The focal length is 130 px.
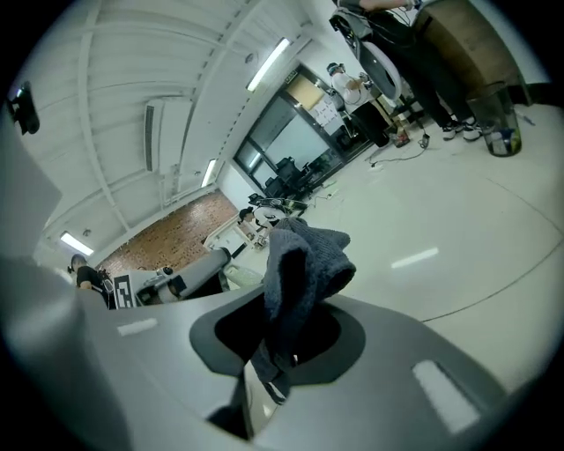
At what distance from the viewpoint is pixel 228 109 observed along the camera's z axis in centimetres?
251.3

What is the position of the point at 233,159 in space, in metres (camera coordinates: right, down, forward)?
(-1.755, -2.171, 4.312)

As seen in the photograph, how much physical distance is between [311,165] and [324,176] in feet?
1.535

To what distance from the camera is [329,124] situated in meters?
2.589

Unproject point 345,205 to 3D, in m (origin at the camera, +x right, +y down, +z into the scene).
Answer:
(0.532, -0.133, 1.076)

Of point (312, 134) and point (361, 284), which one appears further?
point (312, 134)

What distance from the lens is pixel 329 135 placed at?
2727 millimetres

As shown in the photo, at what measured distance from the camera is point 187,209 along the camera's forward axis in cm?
390.0

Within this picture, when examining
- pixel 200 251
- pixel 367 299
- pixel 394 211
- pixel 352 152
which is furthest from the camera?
pixel 200 251

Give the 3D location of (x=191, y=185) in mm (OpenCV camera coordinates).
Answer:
(-3111, -1224, 3960)

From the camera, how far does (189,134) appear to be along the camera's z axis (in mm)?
2280

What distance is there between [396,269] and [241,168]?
189.78 inches

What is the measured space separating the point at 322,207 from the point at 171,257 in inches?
159.87

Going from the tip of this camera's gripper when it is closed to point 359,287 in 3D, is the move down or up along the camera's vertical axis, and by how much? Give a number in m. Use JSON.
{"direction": "down", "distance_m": 0.177}

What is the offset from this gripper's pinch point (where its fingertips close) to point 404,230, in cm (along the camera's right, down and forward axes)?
(48.6, -1.7, 31.3)

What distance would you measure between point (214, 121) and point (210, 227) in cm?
316.1

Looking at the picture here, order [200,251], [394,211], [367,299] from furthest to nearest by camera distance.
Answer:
[200,251] → [394,211] → [367,299]

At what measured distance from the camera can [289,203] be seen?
2.025m

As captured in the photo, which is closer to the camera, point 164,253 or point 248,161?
point 164,253

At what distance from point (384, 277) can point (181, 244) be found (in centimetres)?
451.4

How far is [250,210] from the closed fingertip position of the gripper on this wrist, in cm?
194.5

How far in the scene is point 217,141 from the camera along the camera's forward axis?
3221mm

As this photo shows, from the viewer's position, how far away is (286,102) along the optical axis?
2689 mm

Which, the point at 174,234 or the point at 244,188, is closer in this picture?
the point at 174,234

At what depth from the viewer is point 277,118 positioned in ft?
9.951

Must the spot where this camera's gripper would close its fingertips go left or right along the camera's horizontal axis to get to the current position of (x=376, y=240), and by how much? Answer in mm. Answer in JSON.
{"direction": "right", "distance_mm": 413}

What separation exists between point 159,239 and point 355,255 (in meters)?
4.557
